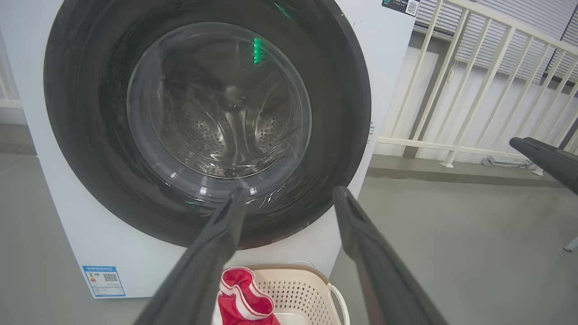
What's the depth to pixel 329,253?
Around 555 millimeters.

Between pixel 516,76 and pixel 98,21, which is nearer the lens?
Pixel 98,21.

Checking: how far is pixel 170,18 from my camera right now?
Around 277 millimeters.

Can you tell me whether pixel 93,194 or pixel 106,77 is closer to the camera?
Pixel 106,77.

